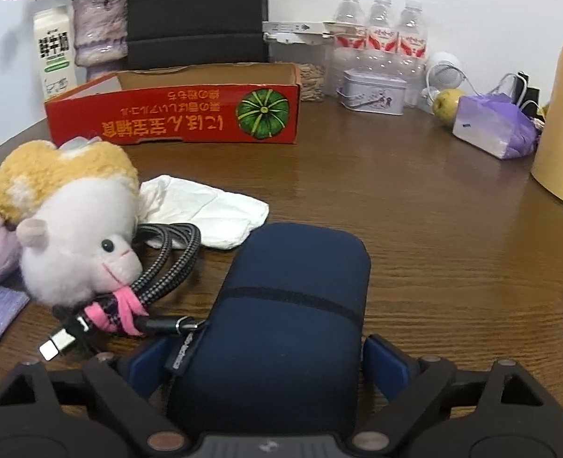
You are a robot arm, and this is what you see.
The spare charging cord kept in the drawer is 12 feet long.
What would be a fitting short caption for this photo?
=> Gripper holding a case on a cluttered table
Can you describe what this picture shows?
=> A robot gripper is around a dark blue case on a wooden table, with a plush toy, a coiled cable, a white cloth, a red box and plastic bottles nearby.
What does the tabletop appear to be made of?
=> Dark brown wood
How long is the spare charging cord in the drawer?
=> The spare charging cord is 12 feet long.
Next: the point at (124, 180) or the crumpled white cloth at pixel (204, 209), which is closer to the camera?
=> The point at (124, 180)
